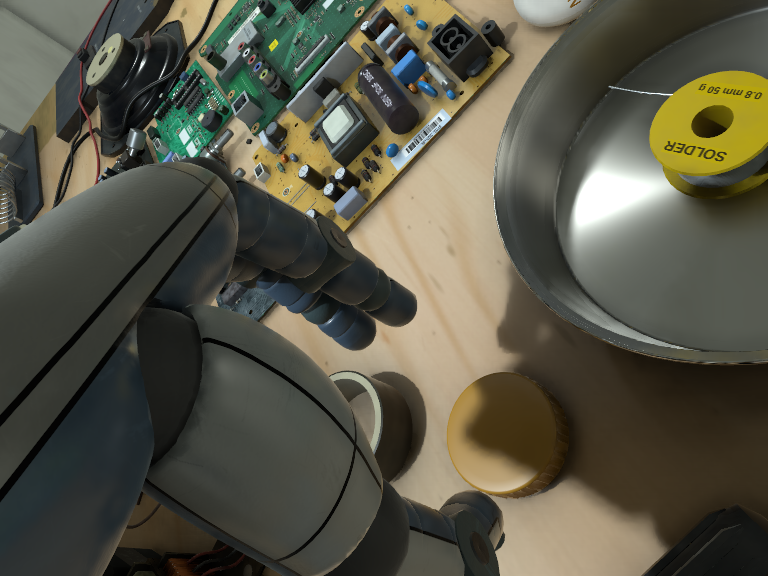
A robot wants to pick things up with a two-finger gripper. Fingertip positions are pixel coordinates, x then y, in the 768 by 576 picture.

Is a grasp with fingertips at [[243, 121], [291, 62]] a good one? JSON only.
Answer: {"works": false, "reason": "blocked"}

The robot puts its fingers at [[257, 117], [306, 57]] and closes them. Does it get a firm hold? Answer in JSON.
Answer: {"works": false, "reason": "blocked"}

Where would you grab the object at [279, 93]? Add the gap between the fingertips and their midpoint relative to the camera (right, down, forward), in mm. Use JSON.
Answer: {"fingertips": [[254, 90], [283, 54]], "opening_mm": 33, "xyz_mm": [-83, -155, 433]}

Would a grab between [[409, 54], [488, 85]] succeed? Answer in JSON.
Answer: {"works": false, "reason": "blocked"}

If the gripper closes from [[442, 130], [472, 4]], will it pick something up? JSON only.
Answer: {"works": true}

